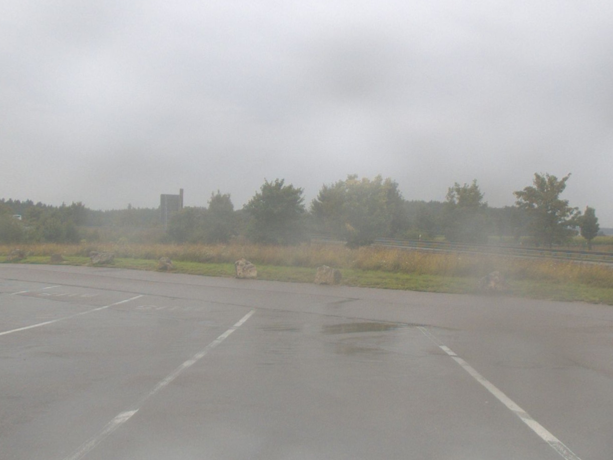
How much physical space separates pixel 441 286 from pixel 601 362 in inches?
556

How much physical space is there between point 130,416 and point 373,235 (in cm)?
5569

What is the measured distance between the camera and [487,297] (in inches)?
864

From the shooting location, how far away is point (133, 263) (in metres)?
38.2

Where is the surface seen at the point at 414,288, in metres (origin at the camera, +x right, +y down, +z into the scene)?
(3.30, 1.68, 24.63)

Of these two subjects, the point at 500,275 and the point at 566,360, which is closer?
the point at 566,360

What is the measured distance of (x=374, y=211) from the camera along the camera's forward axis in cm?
6422

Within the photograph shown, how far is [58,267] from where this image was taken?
38719 millimetres

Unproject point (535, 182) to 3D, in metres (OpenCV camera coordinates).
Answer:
(20.98, -4.15, 73.99)

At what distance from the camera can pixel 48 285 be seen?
27275 millimetres

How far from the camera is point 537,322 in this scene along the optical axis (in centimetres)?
1605

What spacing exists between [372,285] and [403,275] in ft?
5.09

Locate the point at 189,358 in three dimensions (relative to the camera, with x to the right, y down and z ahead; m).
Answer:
(-1.54, 1.61, 10.57)

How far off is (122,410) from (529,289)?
681 inches

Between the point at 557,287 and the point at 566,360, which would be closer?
the point at 566,360

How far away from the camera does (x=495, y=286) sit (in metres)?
22.7

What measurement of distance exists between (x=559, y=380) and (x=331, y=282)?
17.9 m

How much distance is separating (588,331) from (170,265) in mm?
22789

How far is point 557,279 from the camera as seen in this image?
24.2 m

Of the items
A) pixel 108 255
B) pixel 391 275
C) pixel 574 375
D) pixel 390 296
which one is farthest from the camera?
pixel 108 255

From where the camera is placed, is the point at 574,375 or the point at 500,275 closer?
the point at 574,375

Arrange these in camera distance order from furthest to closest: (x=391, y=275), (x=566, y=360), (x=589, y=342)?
(x=391, y=275) > (x=589, y=342) > (x=566, y=360)

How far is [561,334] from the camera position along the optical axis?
559 inches
